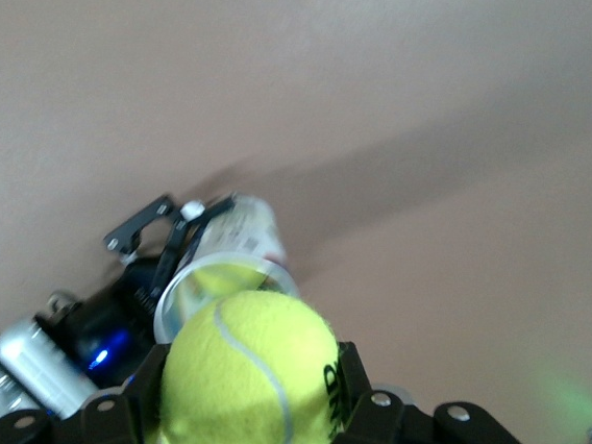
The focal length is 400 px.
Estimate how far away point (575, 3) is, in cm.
38.2
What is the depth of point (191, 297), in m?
0.235
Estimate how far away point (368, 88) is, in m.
0.388
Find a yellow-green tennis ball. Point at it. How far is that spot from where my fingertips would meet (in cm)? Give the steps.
Where the fingertips would meet: pixel (254, 359), depth ≈ 16.4 cm
Yellow-green tennis ball: pixel (219, 280), depth ≈ 23.5 cm
Forward = object depth − fingertip depth = 23.5 − 16.4 = 7.1 cm
Right of the fingertips ≈ -2.5 cm
Down from the fingertips ≈ -2.0 cm
Straight-line distance = √(forward² + right² + down²) = √(7.1² + (-2.5)² + (-2.0)²) = 7.8 cm
